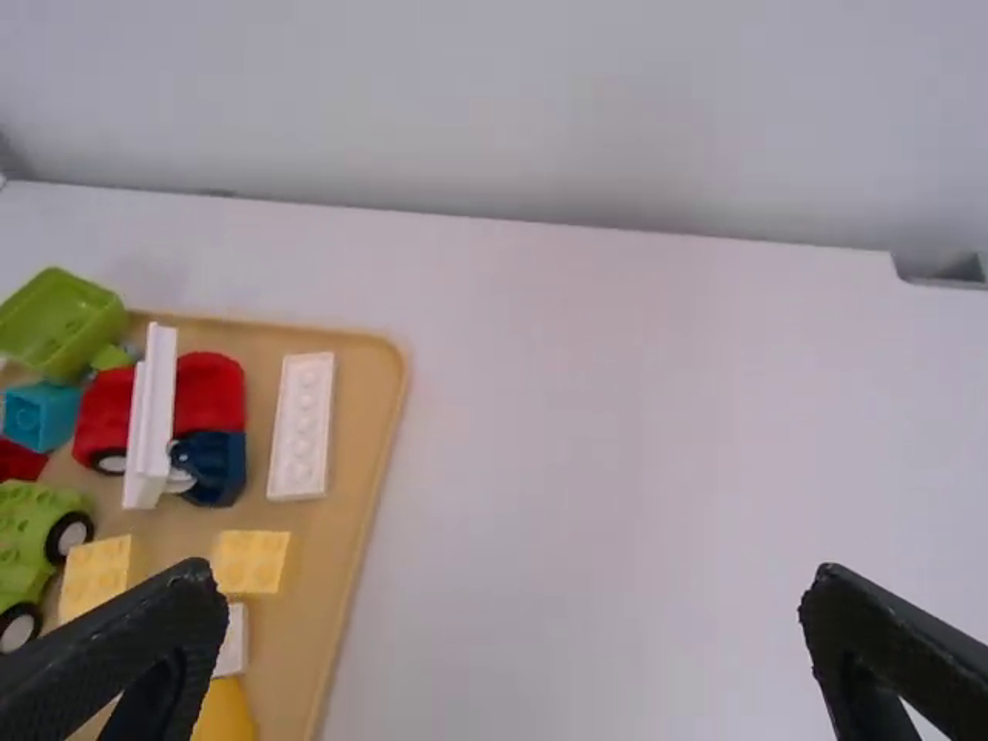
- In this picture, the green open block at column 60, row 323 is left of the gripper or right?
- Left.
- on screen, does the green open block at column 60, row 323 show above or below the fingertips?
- Above.
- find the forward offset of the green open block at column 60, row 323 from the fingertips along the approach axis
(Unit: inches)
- 11.4 in.
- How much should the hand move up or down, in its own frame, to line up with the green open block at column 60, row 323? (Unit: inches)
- Down 2.6 in.
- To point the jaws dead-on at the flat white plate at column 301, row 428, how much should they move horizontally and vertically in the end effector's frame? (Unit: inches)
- Left 4.9 in and down 4.5 in.
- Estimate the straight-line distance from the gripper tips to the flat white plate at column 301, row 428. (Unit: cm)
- 29.2 cm.
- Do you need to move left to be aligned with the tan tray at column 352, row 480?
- Yes.
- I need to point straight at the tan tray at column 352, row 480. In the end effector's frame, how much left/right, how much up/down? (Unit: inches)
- Left 3.6 in and down 5.4 in.
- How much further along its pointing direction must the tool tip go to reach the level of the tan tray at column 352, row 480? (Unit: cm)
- 21.8 cm.
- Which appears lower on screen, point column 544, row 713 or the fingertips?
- Point column 544, row 713.
